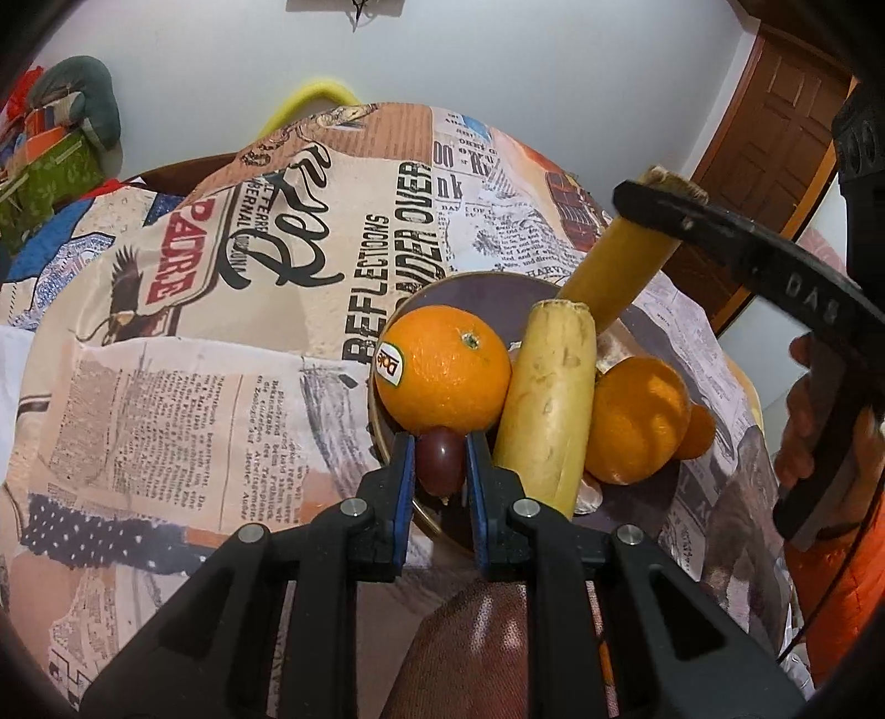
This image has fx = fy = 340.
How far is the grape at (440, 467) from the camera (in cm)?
12.5
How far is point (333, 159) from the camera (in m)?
0.347
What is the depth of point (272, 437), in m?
0.134
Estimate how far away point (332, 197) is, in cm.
32.1
